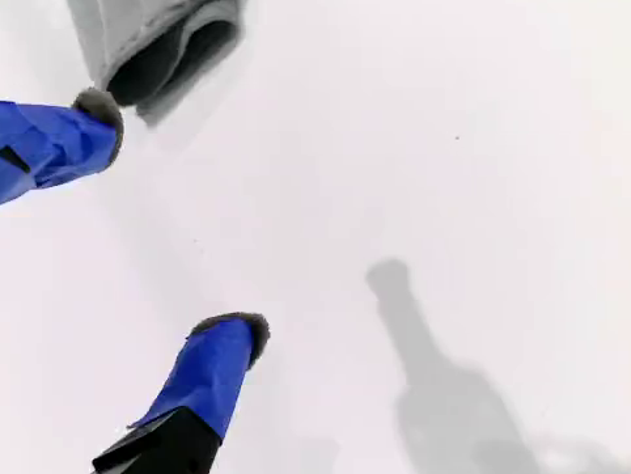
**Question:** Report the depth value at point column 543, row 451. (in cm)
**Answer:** about 20.5 centimeters

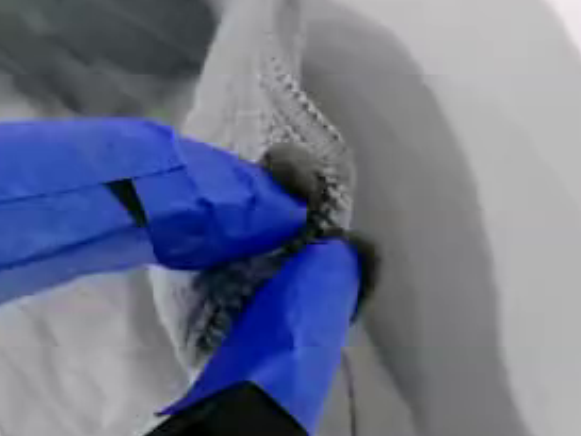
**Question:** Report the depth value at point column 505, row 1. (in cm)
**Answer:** about 23.3 centimeters

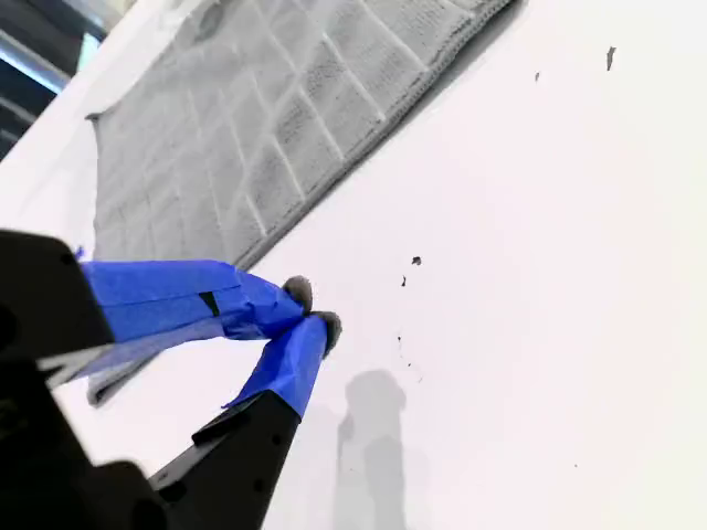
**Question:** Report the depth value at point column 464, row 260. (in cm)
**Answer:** about 16.2 centimeters

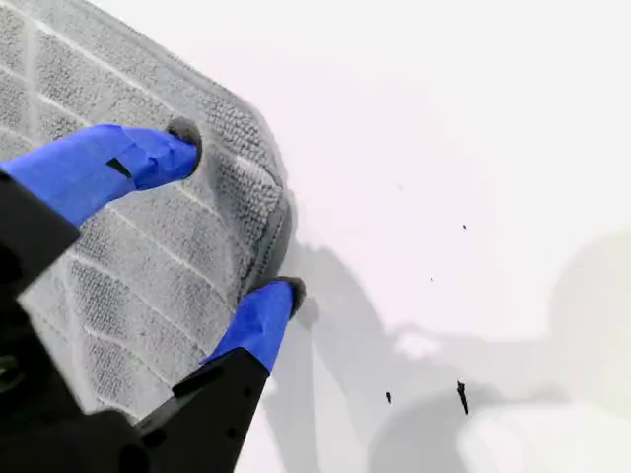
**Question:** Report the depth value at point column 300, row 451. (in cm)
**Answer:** about 17.8 centimeters

